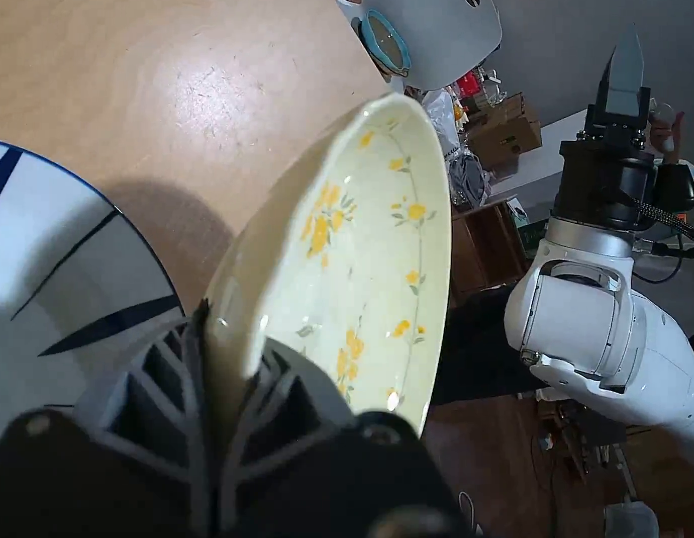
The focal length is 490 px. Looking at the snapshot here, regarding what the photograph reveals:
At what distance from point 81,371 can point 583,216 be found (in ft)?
1.351

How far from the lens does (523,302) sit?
47.6 cm

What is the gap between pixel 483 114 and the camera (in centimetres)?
371.4

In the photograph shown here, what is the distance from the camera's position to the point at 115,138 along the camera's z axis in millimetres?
262

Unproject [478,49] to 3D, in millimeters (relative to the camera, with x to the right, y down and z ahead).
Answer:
(429, -669, 1515)

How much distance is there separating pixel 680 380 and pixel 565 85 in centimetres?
406.9

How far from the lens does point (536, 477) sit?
3.230m

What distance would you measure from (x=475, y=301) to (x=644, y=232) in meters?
1.487

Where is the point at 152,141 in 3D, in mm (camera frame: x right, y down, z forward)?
(-120, -79, 287)

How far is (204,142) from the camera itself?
0.329m

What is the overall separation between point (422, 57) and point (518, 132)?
2.236 metres

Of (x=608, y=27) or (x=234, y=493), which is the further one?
(x=608, y=27)

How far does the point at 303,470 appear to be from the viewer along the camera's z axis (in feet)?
0.229

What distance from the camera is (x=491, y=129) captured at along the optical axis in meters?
3.562

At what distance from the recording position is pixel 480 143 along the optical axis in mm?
3634

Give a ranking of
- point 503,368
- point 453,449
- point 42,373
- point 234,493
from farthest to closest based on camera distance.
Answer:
point 453,449
point 503,368
point 42,373
point 234,493

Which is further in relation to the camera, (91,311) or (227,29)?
(227,29)

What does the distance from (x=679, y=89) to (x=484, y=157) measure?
1.690 meters

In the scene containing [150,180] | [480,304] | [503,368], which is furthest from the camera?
[480,304]

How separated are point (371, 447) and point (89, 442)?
0.136 ft

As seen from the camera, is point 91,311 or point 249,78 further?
point 249,78

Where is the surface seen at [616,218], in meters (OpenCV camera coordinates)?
(0.226, -0.039, 0.431)

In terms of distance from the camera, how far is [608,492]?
468.1 cm
